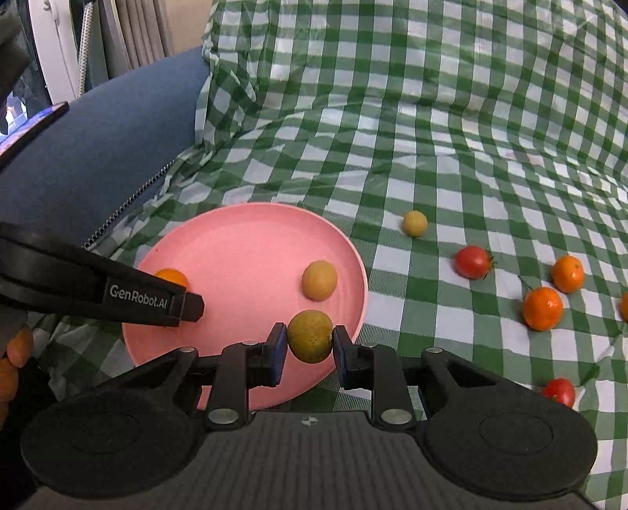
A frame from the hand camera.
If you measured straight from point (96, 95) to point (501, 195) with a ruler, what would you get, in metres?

0.55m

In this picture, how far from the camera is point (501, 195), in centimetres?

32cm

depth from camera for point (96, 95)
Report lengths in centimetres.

26cm

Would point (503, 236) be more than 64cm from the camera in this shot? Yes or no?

No

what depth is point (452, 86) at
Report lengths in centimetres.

41cm

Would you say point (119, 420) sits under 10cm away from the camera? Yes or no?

Yes

